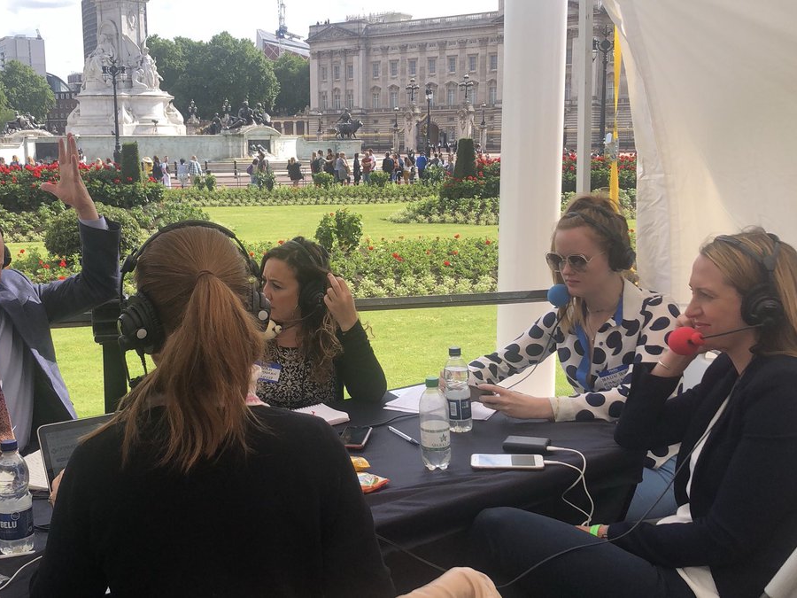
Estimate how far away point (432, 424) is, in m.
2.242
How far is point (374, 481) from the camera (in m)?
2.102
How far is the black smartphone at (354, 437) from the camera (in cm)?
244.1
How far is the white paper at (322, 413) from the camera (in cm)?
267.2
